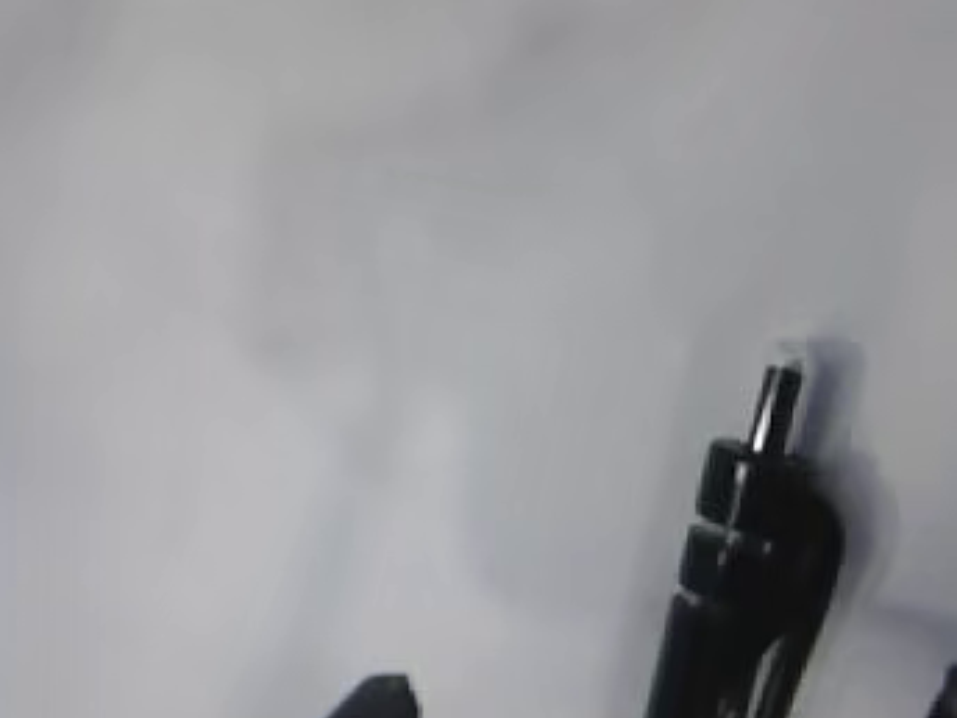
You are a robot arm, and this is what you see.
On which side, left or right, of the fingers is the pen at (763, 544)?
Confirmed: right.
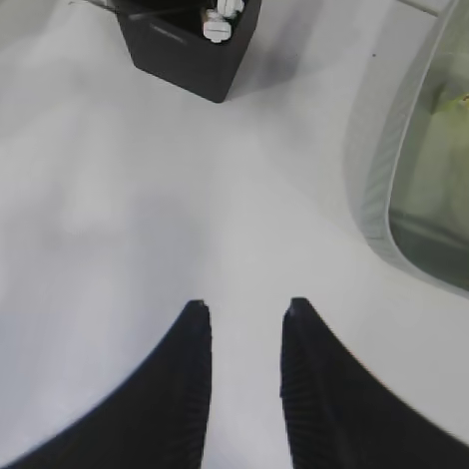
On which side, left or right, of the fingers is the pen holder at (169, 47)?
Confirmed: left.
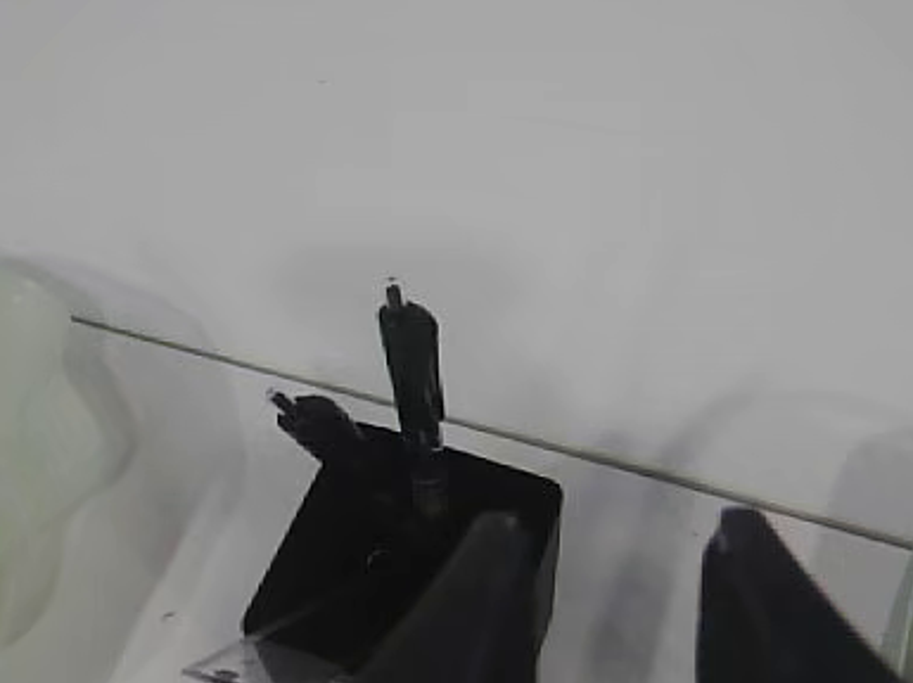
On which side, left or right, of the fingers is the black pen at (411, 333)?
Confirmed: left.
